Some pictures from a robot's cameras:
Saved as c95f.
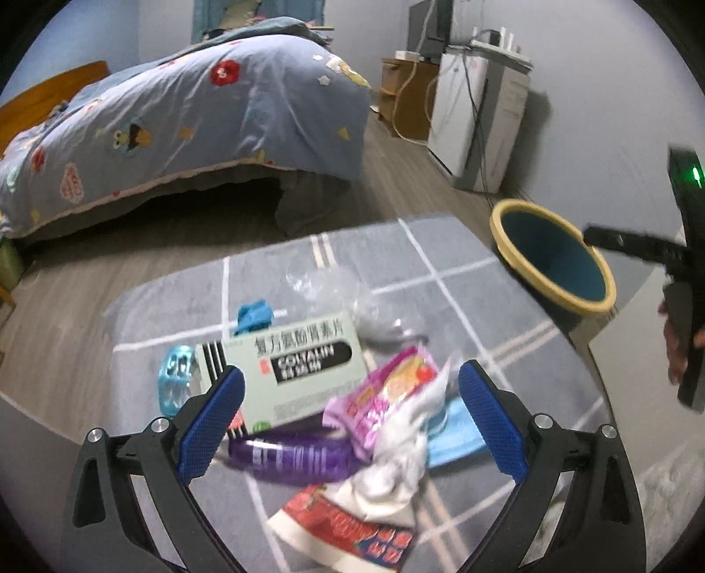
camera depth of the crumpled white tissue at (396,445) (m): 0.162
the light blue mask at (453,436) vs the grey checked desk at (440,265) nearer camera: light blue mask
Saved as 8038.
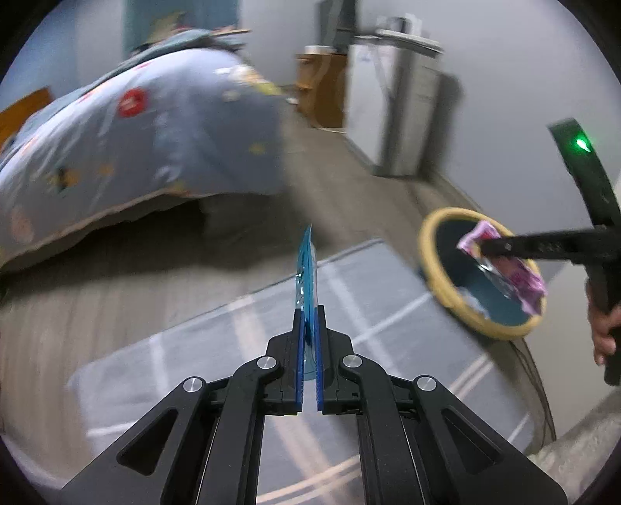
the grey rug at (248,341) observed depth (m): 0.252
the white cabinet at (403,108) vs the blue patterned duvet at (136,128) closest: blue patterned duvet
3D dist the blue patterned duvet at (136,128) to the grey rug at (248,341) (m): 0.517
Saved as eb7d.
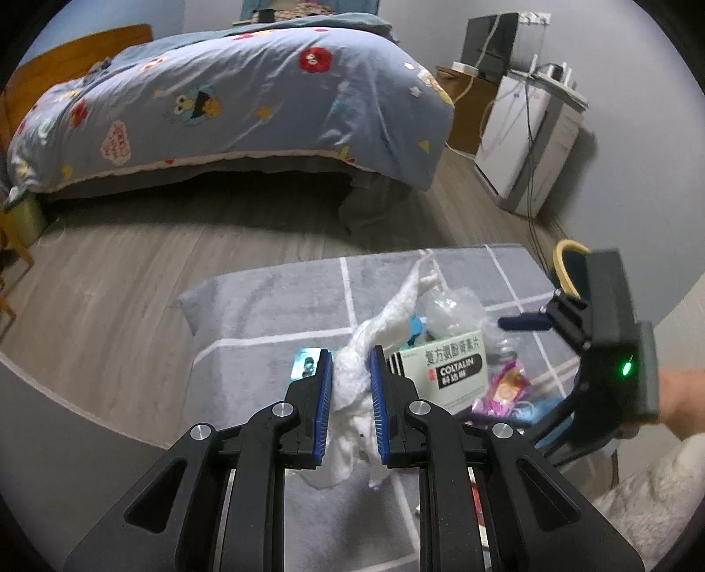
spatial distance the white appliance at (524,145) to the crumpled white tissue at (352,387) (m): 1.117
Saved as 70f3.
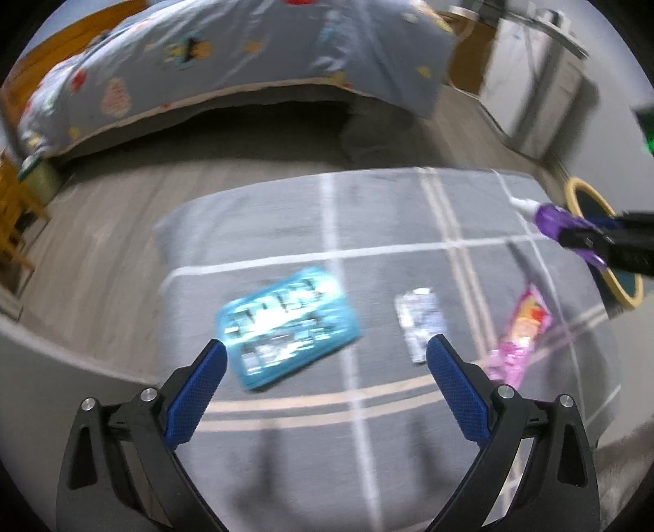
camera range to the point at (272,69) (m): 0.443
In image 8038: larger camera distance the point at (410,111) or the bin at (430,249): point at (410,111)
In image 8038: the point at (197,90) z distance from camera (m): 0.373
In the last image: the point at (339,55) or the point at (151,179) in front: point at (339,55)
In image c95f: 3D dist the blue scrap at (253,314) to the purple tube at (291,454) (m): 0.117
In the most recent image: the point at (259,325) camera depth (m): 0.180
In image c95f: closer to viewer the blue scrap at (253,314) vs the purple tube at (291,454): purple tube
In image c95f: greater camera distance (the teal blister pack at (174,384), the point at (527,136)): point at (527,136)
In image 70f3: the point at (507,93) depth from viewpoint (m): 0.633
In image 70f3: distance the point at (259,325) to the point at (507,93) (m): 1.193
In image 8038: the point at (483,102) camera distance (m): 0.548
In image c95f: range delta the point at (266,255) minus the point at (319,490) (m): 0.172
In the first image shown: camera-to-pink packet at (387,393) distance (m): 0.211
